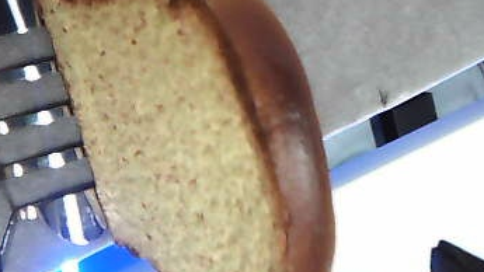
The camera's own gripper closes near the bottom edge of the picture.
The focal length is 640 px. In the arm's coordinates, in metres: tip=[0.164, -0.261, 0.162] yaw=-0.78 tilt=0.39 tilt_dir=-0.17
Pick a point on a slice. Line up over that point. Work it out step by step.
Slice: pixel (181, 142)
Going straight down, the gripper lands at: (132, 179)
Error right in the image ≈ 0.006 m
Error up in the image ≈ 0.019 m
Image right, in the arm's axes = (cos(yaw), sin(yaw)) = (cos(-0.78), sin(-0.78)) = (0.711, -0.703)
Image up, in the arm's axes = (-sin(yaw), cos(yaw)) = (0.703, 0.711)
Move = error right × image right + error up × image up = 0.006 × (0.711, -0.703) + 0.019 × (0.703, 0.711) = (0.018, 0.009) m
Goal = tip + move = (0.164, -0.261) + (0.018, 0.009) = (0.182, -0.252) m
Distance to move = √(0.018² + 0.009²) = 0.02012 m
Already lined up (within 0.02 m)? 0.02012 ≥ 0.02, so no
